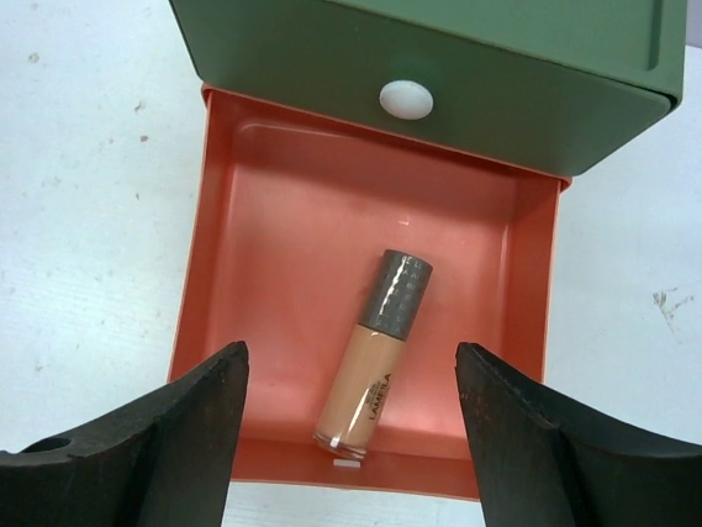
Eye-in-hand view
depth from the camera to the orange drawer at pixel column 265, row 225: 29.3 cm.
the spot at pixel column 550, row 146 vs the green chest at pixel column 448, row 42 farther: The spot at pixel column 550, row 146.
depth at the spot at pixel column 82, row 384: 32.7 cm.
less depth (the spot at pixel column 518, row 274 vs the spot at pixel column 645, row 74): The spot at pixel column 645, row 74.
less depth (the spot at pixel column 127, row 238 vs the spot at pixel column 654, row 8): The spot at pixel column 654, row 8.
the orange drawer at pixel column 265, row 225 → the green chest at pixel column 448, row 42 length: 16.0 cm.
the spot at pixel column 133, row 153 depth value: 37.1 cm.
